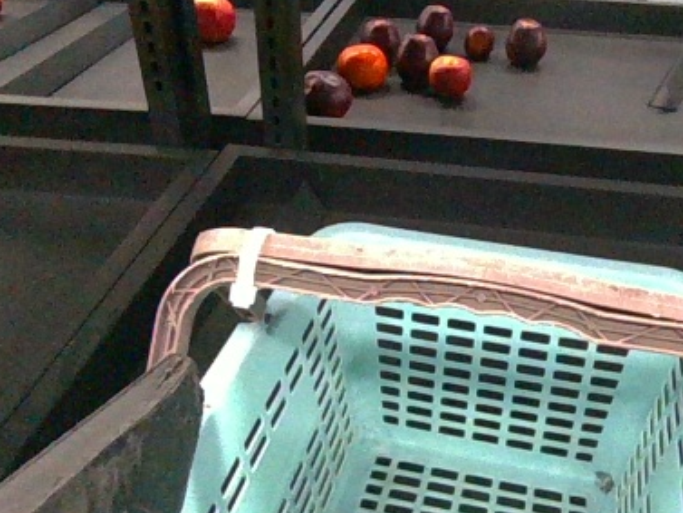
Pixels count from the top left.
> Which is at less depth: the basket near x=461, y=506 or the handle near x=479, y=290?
the handle
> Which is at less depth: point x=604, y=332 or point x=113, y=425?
point x=113, y=425
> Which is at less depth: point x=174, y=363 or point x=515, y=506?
point x=174, y=363
